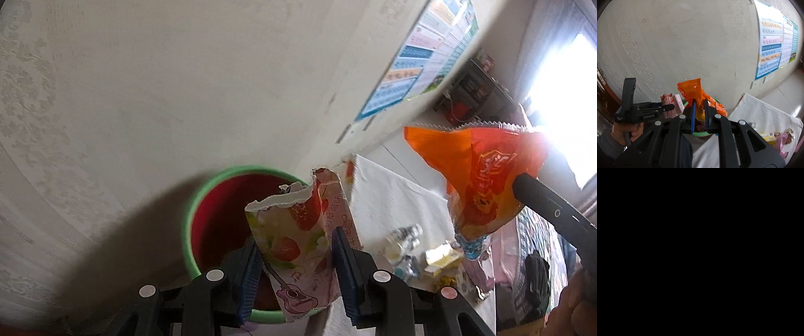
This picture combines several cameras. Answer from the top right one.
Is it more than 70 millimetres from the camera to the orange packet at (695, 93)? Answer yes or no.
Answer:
yes
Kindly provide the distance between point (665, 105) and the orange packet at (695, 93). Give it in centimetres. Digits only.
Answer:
13
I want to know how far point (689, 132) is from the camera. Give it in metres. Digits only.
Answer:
0.06
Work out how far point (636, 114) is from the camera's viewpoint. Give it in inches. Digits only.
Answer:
5
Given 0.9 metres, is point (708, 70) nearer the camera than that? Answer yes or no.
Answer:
yes
